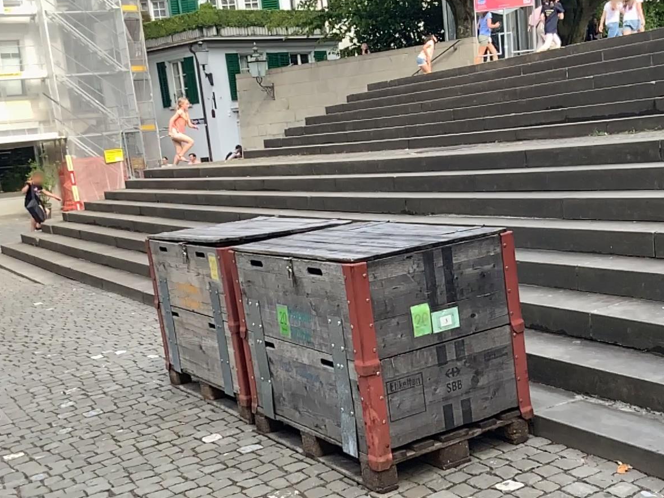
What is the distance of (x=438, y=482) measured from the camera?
3.51 metres

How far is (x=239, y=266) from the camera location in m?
4.32

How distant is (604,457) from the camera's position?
11.5 feet

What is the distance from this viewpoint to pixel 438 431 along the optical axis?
3658mm

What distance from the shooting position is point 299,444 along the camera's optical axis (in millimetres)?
4179

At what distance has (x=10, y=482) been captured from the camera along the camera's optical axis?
13.6 ft

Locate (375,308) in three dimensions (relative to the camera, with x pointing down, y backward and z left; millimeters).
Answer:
(231, -3468, -167)

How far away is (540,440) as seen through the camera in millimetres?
3783

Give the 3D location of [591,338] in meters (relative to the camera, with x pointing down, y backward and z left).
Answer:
(0.45, -4.43, -1.30)

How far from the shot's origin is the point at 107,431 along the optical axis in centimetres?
474

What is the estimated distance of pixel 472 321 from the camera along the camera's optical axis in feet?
12.1
